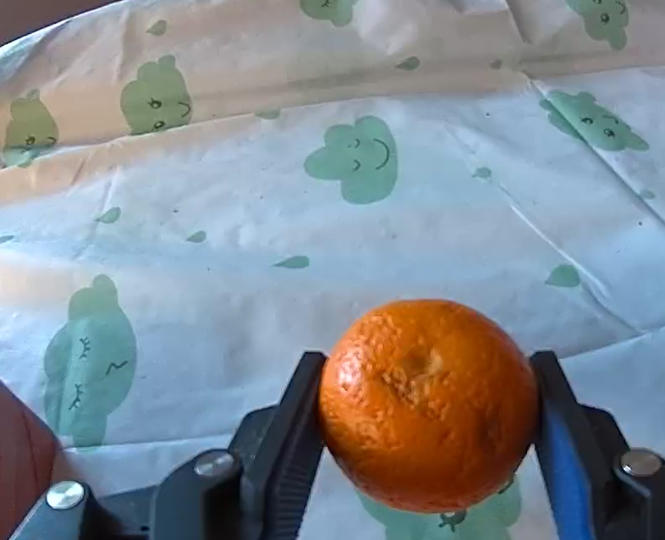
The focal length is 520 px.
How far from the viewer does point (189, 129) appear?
0.274 m

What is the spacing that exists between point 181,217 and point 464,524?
0.564ft

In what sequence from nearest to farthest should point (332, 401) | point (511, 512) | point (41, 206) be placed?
point (332, 401)
point (511, 512)
point (41, 206)

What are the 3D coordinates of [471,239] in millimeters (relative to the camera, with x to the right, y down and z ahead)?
(53, -12, 191)

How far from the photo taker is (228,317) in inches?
7.12

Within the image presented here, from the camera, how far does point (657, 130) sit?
227 mm

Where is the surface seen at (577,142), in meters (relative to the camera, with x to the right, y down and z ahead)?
(0.117, -0.061, 0.224)

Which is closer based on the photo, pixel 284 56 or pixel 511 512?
pixel 511 512

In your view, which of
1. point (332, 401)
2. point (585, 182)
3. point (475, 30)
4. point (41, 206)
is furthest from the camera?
point (475, 30)

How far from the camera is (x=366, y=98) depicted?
273 millimetres

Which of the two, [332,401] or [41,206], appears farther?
[41,206]

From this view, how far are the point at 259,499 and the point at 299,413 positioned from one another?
23 mm

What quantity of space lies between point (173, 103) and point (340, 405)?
24.0 cm

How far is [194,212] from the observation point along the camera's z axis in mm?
228

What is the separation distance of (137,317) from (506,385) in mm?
143

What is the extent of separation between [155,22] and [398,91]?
159 millimetres

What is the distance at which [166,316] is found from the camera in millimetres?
186

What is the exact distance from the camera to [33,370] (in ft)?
0.582

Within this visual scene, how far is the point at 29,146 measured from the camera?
0.281 metres

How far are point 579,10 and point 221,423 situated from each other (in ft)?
1.005

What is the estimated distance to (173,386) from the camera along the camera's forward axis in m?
0.165

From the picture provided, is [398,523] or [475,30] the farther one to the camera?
[475,30]

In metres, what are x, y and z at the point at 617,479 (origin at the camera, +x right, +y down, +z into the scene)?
(0.044, 0.035, 0.069)
